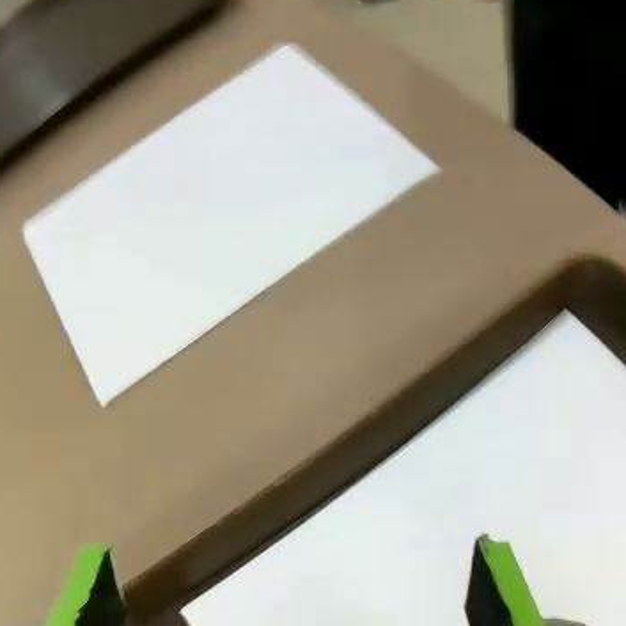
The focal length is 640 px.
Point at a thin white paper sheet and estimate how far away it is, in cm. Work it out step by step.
Location: (281, 158)
Edge pixels: (60, 317), (363, 103)
Apparent size = √((363 - 60)² + (317 - 103)²) = 371 px
True size ≈ 29.8 cm
Distance from the camera = focal length · true size / apparent size = 640 · 29.8 / 371 = 51.4 cm
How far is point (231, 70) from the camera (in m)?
0.552
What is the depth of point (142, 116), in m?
0.561
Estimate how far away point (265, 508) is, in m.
0.361
